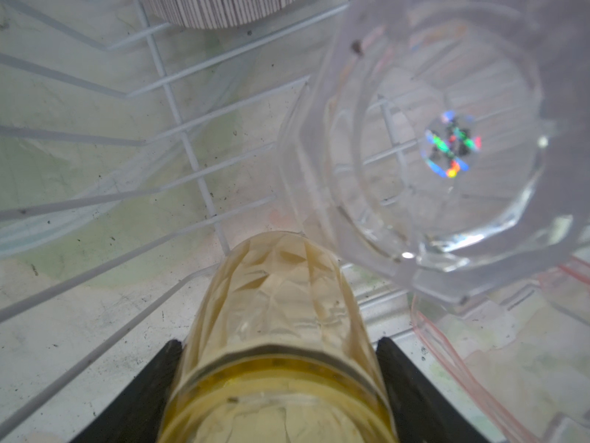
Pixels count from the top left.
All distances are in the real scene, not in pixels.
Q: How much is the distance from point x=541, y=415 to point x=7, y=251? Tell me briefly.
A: I'd say 15.6 inches.
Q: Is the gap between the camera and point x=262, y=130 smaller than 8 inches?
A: Yep
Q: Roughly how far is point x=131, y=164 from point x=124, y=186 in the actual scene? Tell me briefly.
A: 0.6 inches
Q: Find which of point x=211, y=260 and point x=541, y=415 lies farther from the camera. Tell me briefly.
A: My answer is point x=541, y=415.
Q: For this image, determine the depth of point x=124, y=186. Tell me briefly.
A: Point x=124, y=186 sits about 6.2 inches away.
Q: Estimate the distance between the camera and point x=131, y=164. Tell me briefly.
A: It's roughly 6.2 inches from the lens.
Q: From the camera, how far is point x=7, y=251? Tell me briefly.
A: Its depth is about 6.2 inches.
